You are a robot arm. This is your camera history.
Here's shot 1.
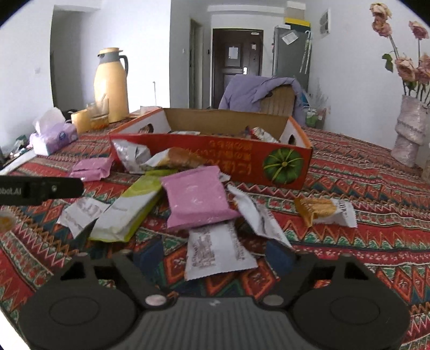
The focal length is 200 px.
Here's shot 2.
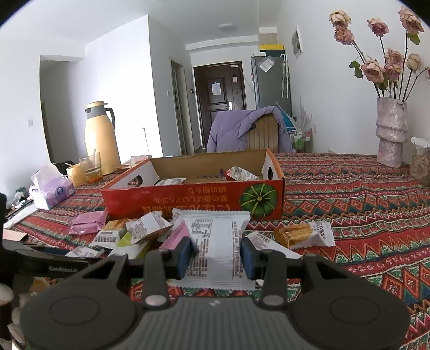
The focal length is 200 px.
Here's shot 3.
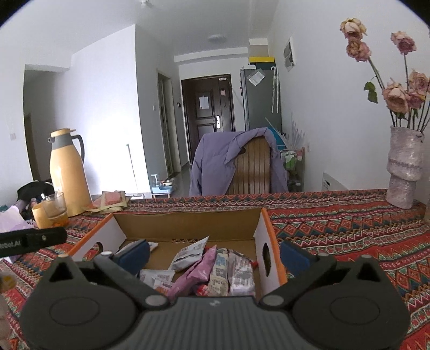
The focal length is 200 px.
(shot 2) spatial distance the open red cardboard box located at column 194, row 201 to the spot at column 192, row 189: 2 centimeters
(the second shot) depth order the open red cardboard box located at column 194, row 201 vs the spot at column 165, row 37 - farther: the spot at column 165, row 37
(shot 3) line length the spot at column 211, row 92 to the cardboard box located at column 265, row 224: 465 centimeters
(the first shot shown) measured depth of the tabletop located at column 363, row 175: 35 centimeters
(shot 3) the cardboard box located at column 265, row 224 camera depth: 33 centimeters
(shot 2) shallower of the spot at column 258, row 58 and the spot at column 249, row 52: the spot at column 258, row 58
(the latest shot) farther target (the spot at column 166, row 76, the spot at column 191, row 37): the spot at column 166, row 76
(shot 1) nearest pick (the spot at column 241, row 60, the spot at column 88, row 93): the spot at column 88, row 93
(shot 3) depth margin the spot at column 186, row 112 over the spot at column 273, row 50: 208 centimeters
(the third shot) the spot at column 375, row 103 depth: 62 centimeters
